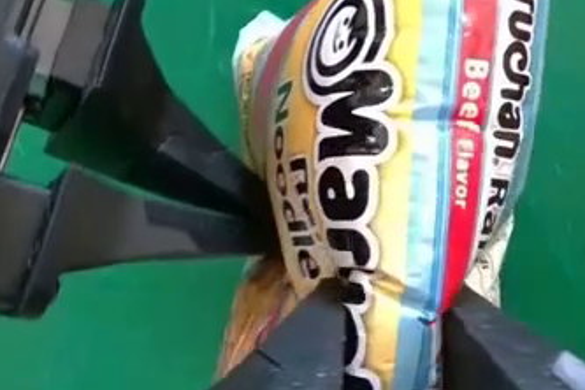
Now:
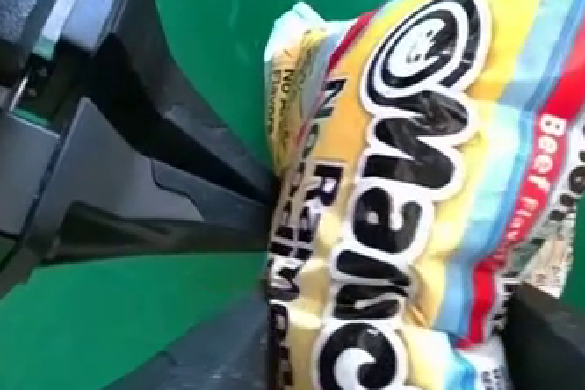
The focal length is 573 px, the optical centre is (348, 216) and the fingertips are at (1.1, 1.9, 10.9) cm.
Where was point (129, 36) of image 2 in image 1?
[118, 80]
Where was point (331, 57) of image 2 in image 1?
[278, 59]
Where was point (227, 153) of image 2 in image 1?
[221, 176]
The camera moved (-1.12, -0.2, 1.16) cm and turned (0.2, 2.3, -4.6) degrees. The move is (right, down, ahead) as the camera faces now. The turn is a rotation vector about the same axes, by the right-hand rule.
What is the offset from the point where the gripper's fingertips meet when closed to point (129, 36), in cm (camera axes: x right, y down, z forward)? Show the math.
In image 1: (118, 80)
Lens distortion: small
Corrected for the turn = (118, 80) rotated by (-0.2, -2.3, 4.6) degrees = (103, 61)
Parallax in x = 103 − 129 = -26 px
Pixels from centre = 103 − 348 = -245 px
Depth = (focal length × move right − pixels from centre × move ahead) / parallax = (573 × (-1.12) − (-245) × 1.16) / (-26) = (-641.76 − (-284.2)) / (-26) = -357.56 / (-26) = 13.8 cm
Right of the camera = (x − centre x) × depth / focal length = (129 − 348) × 13.8 / 573 = -5.3 cm
Down from the camera = (y − centre y) × depth / focal length = (36 − 216) × 13.8 / 573 = -4.3 cm
Offset = (right, down, depth) − fingertips = (-5.3, -4.3, 13.8) − (1.1, 1.9, 10.9) = (-6.4, -6.2, 2.9) cm
Is that point where the fingertips would close? no
